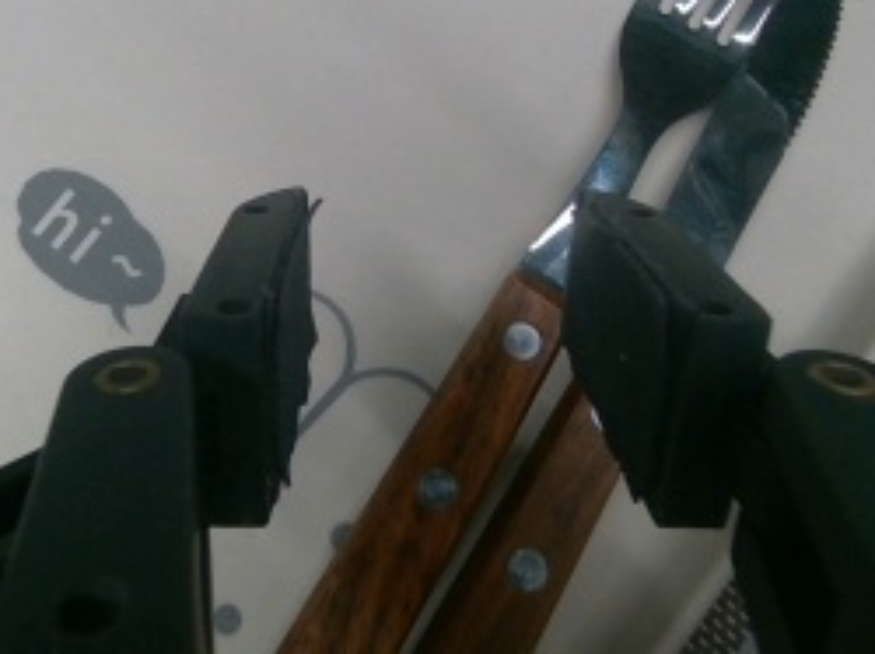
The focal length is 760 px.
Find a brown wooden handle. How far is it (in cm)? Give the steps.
Pixel: (358, 617)
Opposite edges: (397, 458), (478, 507)
Apparent size = √((478 - 397)² + (507 - 458)²) = 95 px
Real size ≈ 1.4 cm
Distance = focal length × real size / apparent size = 760 × 1.4 / 95 = 11.2 cm
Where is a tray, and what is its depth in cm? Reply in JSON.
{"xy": [204, 12], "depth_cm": 14.8}
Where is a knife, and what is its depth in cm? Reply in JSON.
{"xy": [491, 617], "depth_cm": 11.0}
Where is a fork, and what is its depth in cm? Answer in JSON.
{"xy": [684, 64], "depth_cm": 14.6}
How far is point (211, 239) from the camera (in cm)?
13.5
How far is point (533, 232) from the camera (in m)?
0.137
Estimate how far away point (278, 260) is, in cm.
8.5
